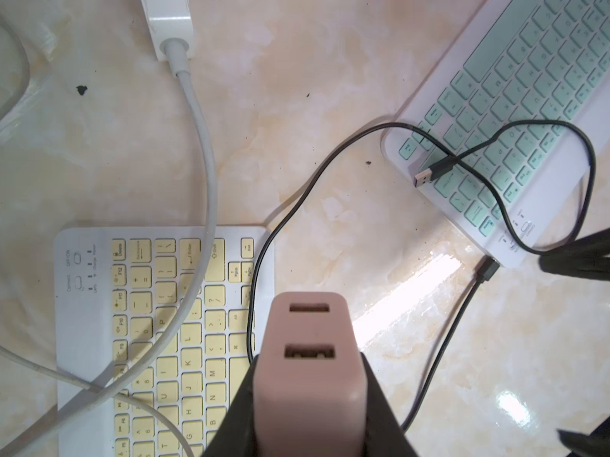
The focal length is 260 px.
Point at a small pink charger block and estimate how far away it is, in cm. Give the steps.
Pixel: (310, 375)
Endpoints: (253, 378), (366, 378)
Size in pixels = 366 - 253 = 113 px
Physical size ≈ 2.5 cm
Depth = focal length * physical size / size in pixels = 260 * 2.5 / 113 = 5.8 cm
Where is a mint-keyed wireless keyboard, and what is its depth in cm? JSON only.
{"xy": [566, 60], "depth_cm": 21.6}
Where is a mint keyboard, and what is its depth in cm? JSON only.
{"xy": [540, 62], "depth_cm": 21.3}
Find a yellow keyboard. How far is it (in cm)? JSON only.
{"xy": [124, 270], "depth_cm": 18.3}
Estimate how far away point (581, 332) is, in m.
0.228
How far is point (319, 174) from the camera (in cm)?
19.8
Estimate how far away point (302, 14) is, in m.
0.195
